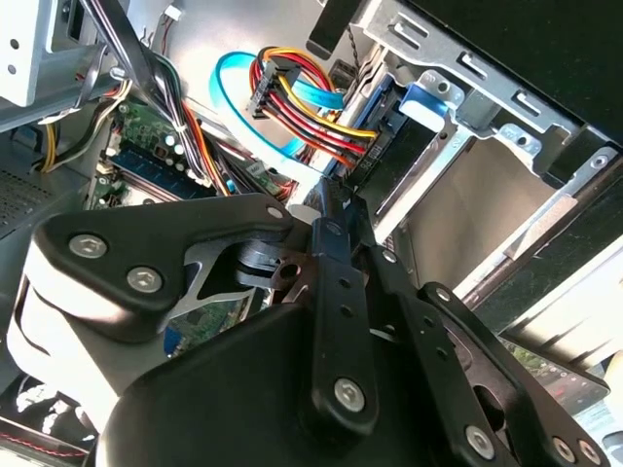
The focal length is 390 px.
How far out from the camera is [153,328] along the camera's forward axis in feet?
0.235

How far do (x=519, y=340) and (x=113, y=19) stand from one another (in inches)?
16.70

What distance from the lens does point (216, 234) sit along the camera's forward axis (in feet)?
0.313

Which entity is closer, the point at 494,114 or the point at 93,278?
the point at 93,278

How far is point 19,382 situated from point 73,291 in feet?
1.118

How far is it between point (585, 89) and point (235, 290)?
121 mm

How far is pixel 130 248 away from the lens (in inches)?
3.07

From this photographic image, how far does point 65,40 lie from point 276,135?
0.167 meters

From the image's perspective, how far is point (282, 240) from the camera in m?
0.116

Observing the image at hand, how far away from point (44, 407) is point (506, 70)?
1.288 feet

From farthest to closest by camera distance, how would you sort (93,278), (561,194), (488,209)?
(488,209) → (561,194) → (93,278)

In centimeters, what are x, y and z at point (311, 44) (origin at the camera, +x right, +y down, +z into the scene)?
(0.0, -5.9, 12.0)

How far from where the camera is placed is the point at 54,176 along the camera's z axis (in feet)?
1.079

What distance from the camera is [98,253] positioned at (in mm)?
73

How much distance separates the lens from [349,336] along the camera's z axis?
0.253 feet

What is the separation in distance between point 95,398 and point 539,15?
0.460 ft

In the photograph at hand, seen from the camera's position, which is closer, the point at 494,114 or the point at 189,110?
the point at 494,114

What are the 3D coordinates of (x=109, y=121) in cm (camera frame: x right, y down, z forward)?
(-16.2, -8.9, 30.9)

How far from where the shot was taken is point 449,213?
26.0 centimetres

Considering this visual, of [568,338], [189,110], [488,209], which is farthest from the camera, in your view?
[568,338]

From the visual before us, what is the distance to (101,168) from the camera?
309 mm

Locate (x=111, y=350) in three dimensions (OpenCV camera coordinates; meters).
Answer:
(-0.036, 0.022, 0.069)

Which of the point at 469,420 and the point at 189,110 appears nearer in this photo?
the point at 469,420
